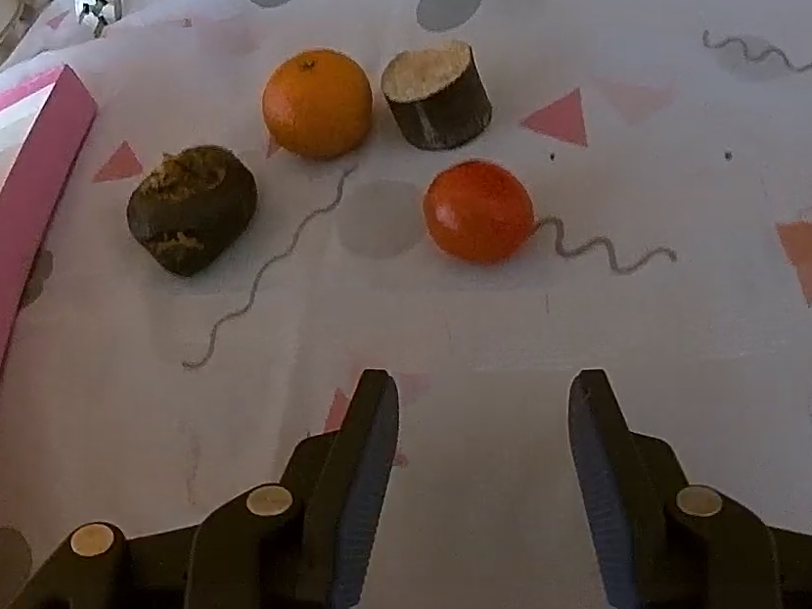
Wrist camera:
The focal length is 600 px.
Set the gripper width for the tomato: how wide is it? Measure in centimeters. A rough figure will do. 3
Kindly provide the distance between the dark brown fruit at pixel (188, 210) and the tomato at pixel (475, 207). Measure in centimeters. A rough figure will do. 9
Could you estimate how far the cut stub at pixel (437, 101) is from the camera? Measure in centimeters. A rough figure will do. 19
